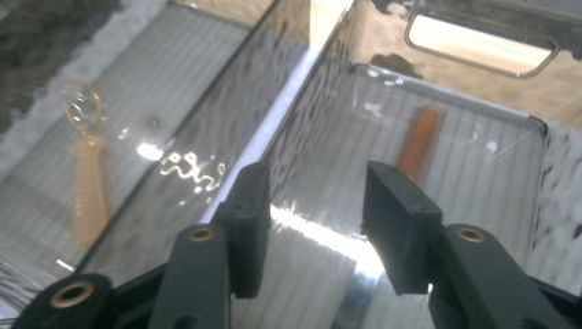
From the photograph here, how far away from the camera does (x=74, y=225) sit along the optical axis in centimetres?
19.8

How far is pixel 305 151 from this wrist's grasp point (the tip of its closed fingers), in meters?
0.087

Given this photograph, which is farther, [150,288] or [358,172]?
[358,172]

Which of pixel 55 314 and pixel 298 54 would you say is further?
pixel 298 54

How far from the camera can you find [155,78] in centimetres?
24.8

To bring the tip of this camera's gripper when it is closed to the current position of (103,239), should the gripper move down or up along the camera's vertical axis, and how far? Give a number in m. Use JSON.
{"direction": "down", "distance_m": 0.023}

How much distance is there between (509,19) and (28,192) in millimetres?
333

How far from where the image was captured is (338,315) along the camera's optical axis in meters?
0.169

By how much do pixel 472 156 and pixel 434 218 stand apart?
0.168m

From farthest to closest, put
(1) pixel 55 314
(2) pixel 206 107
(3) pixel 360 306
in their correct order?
1. (3) pixel 360 306
2. (2) pixel 206 107
3. (1) pixel 55 314

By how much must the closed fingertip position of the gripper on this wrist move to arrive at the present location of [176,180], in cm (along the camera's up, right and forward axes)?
(-0.1, -6.6, 3.7)

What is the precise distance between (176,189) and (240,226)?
0.094 meters

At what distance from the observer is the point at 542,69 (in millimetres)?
185

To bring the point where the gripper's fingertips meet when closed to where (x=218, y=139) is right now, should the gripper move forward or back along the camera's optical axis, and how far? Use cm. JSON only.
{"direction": "forward", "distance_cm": 6.2}

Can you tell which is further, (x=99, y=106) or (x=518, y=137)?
(x=99, y=106)

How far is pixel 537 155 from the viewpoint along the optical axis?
204mm

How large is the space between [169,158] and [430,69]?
0.629 ft

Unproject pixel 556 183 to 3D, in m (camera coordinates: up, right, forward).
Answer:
(-0.011, 0.161, 0.179)

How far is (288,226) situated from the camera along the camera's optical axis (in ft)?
0.631

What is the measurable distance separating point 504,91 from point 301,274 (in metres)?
0.187

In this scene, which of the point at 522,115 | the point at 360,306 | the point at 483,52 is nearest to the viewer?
the point at 360,306

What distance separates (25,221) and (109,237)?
0.442 feet

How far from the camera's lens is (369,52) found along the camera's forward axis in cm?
23.4

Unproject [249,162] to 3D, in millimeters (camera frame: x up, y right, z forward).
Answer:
(2, -30, 213)

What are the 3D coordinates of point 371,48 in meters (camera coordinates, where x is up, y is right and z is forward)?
(0.090, 0.062, 0.231)

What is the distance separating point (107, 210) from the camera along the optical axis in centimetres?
20.1

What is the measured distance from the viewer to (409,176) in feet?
0.653
